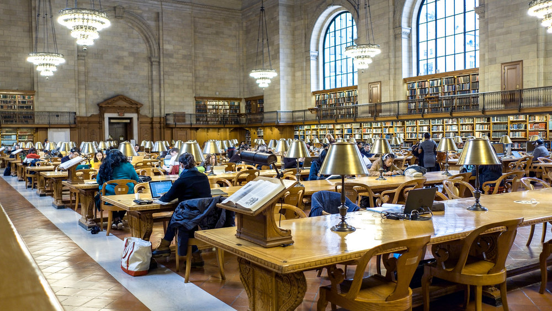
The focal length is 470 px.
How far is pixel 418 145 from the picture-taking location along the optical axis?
40.7ft

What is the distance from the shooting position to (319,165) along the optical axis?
726cm

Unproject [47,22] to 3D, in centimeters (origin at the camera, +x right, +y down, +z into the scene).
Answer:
(-1023, -596, 2098)

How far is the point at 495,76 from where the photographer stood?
50.4 ft

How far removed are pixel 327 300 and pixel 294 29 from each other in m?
22.3

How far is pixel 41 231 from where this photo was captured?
6.23 m

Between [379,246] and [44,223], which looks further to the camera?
[44,223]

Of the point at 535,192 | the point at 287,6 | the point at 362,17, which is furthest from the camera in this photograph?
the point at 287,6

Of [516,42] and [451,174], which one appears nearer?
[451,174]

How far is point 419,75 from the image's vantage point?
18.7m

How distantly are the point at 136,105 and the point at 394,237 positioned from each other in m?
22.4

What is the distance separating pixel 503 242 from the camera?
116 inches

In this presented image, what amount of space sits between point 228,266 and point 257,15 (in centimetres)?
2197

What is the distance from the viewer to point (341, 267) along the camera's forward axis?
429 cm

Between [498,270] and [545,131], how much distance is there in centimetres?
1257

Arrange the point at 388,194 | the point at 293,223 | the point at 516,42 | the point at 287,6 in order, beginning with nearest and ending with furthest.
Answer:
the point at 293,223
the point at 388,194
the point at 516,42
the point at 287,6

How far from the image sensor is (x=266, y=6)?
79.2 ft

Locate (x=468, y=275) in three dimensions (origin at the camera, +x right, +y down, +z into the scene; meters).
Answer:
(1.21, 0.76, 2.95)

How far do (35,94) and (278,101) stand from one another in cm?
1117

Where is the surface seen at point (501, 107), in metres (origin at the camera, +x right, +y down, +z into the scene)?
(7.12, -1.52, 14.79)

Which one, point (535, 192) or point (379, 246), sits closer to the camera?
point (379, 246)

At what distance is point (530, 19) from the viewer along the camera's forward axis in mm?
14227

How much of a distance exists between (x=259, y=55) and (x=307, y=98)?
12.1ft
